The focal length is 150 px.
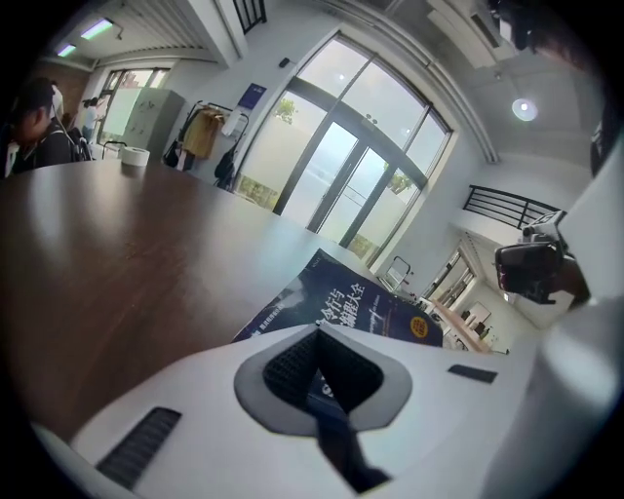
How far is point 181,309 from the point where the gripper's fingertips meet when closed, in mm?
146

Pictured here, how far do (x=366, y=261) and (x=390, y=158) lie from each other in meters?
2.430

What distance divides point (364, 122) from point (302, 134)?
1213mm

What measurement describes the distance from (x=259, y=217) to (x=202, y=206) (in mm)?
198

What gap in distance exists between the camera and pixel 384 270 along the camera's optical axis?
3272mm

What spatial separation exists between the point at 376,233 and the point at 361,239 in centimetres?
40.6

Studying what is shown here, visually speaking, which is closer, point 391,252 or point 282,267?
point 282,267

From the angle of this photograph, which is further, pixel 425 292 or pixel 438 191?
pixel 425 292

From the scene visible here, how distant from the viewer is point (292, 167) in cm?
247.5

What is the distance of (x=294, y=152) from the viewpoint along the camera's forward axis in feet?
7.784

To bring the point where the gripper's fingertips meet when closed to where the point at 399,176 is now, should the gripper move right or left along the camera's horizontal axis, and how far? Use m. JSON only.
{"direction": "right", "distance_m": 1.838}

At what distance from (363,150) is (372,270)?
2645 mm

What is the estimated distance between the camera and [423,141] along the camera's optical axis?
245.7 centimetres

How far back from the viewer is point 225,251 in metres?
0.240

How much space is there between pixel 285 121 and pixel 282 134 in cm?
26.7

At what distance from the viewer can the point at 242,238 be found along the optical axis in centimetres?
31.5

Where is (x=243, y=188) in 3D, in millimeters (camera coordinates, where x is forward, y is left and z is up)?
(2552, 1375, 1204)

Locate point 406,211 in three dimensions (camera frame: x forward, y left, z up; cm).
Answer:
(306.7, -214.4, 93.6)

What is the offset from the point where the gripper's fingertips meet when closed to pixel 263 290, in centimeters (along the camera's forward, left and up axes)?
(10.4, 8.6, -0.8)

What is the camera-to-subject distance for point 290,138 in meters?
2.260

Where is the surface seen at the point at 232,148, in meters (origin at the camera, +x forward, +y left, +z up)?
(1.702, 1.179, 1.473)

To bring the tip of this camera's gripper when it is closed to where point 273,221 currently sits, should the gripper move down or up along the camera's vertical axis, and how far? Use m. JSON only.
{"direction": "up", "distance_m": 0.165}

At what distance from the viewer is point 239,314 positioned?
0.156 metres

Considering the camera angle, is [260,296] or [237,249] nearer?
[260,296]

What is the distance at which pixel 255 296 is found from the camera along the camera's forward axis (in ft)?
0.642

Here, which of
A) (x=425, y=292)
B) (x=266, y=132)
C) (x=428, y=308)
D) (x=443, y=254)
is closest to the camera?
(x=428, y=308)

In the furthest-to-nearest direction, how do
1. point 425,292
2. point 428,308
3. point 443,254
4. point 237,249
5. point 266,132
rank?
point 425,292 → point 443,254 → point 266,132 → point 428,308 → point 237,249
